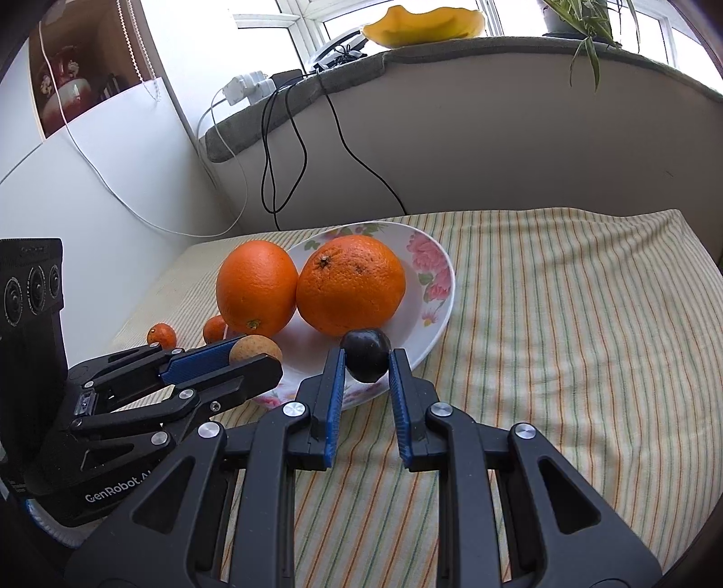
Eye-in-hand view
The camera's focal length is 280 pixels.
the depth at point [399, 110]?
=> 33.5 cm.
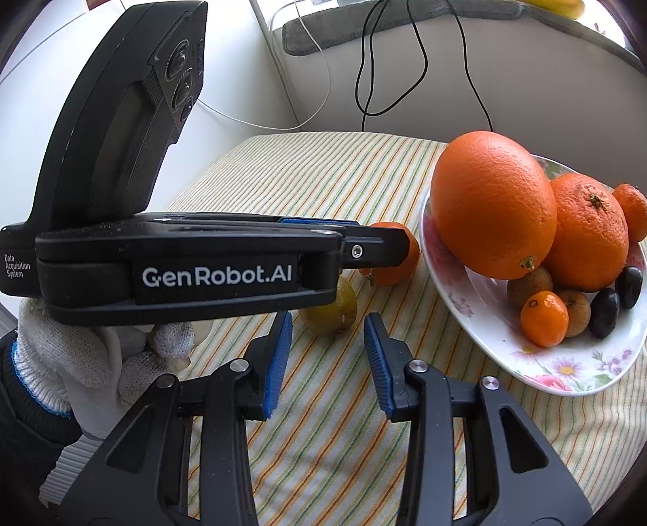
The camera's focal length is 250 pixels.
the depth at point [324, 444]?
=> 9.4 cm.
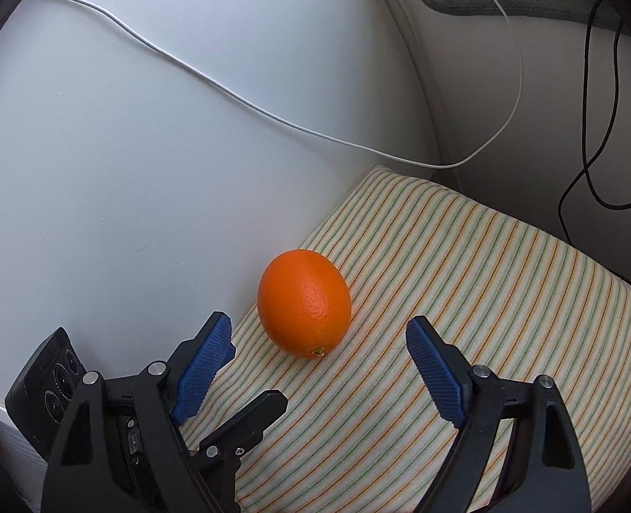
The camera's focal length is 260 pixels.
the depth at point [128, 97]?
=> 10.2 cm.
